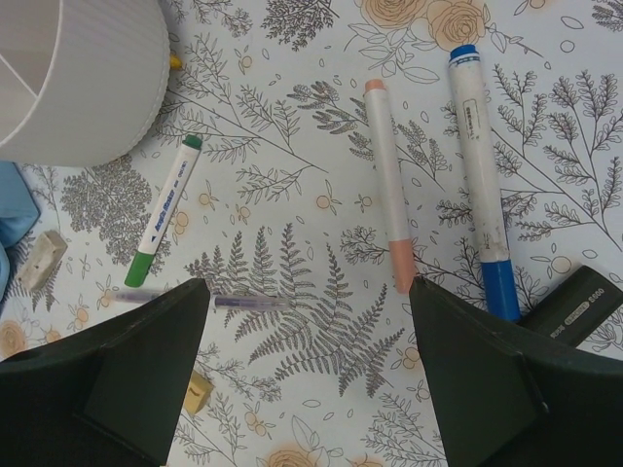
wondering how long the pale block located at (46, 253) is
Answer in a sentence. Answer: It's about 57 mm long.
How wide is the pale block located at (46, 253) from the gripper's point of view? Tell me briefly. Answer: Around 22 mm across.
